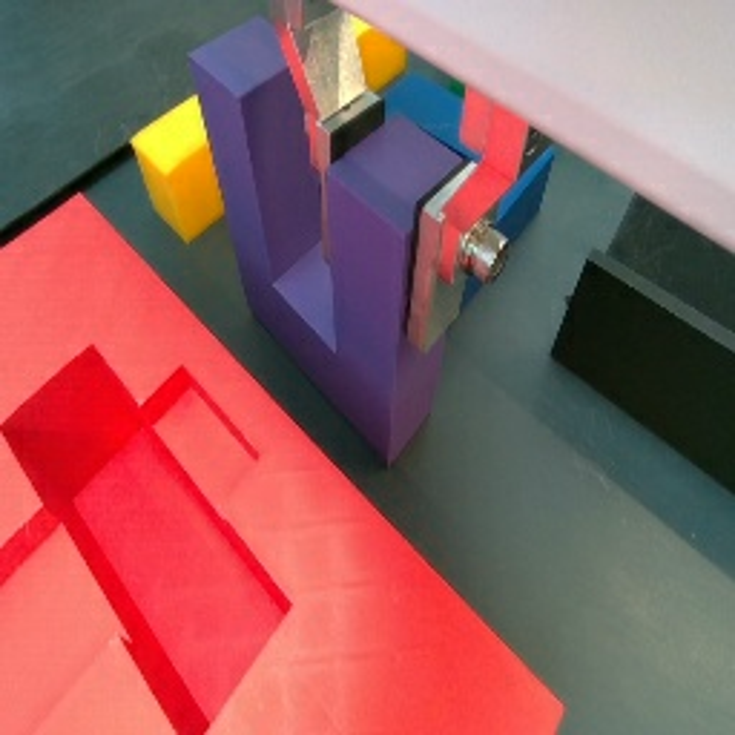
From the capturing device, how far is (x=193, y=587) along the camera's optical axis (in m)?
0.165

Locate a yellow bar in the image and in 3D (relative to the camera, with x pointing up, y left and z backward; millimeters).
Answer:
[179,167], at (81, 95, -237)

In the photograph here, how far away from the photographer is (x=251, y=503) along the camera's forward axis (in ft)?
0.431

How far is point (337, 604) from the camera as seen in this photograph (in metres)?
0.118

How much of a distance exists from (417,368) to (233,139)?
3.81 inches

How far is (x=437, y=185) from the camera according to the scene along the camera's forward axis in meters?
0.132

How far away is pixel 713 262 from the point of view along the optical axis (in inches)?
8.39

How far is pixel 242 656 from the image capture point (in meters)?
0.154

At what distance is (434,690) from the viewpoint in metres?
0.109

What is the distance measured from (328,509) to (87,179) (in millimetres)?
266

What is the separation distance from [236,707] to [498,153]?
4.64 inches

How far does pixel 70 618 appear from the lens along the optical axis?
127mm

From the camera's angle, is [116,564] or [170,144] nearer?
[116,564]

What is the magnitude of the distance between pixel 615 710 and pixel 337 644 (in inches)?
4.19

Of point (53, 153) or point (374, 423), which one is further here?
point (53, 153)

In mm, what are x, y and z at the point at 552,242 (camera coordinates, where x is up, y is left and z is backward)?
(55, -110, -254)

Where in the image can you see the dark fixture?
[647, 345]

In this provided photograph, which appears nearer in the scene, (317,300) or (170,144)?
(317,300)

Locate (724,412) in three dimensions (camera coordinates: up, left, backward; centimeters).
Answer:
(-1.2, -14.0, -17.0)

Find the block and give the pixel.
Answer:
[317, 575]
